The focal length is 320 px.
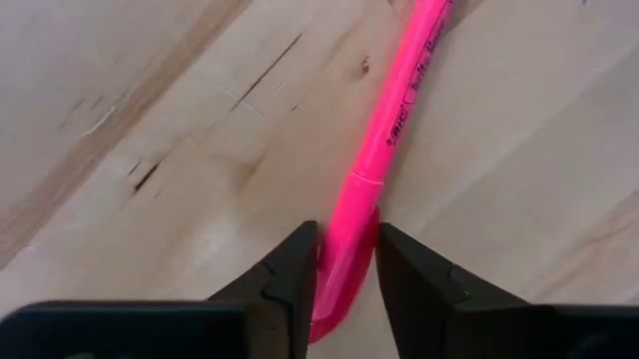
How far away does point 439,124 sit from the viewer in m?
0.092

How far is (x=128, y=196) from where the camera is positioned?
9.2 cm

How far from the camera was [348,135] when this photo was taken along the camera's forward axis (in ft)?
0.305

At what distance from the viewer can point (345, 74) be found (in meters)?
0.088

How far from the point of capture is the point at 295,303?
0.060 meters

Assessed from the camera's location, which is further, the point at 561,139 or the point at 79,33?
the point at 561,139

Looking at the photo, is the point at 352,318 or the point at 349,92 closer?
the point at 349,92

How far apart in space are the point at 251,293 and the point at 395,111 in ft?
0.189

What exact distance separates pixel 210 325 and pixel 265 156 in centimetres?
6.2

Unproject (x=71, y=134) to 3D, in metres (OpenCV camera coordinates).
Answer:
(-0.067, -0.013, 0.085)

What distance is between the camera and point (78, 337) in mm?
35

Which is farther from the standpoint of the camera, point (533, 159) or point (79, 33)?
point (533, 159)

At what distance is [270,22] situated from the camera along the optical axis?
8.2 cm

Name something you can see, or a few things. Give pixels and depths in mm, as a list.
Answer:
- hot-pink pen [399,110]: 86 mm

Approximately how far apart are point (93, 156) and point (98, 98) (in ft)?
0.053

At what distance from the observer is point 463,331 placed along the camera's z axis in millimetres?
55

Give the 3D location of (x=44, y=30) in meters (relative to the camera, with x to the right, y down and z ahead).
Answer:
(-0.067, -0.037, 0.077)

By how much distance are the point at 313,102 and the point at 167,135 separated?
0.134 feet
